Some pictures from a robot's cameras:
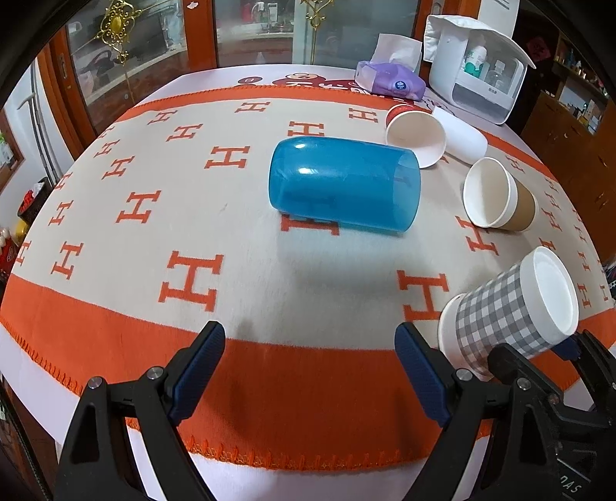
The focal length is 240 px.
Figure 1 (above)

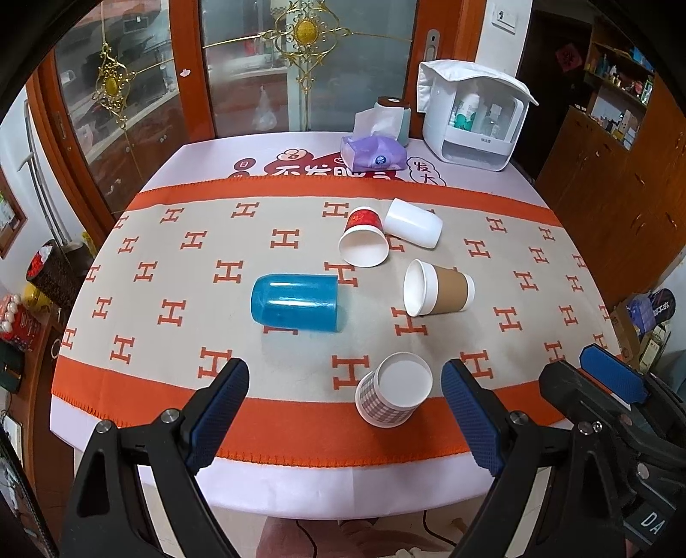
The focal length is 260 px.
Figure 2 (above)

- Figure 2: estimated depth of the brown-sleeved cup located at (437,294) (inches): 12
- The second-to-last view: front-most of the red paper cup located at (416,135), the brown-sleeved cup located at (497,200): brown-sleeved cup
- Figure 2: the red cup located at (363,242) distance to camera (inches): 15
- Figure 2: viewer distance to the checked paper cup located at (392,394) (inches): 9
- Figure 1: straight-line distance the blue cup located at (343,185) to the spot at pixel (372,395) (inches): 5
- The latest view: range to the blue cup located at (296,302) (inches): 12
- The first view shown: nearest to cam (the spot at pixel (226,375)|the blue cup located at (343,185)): spot at pixel (226,375)
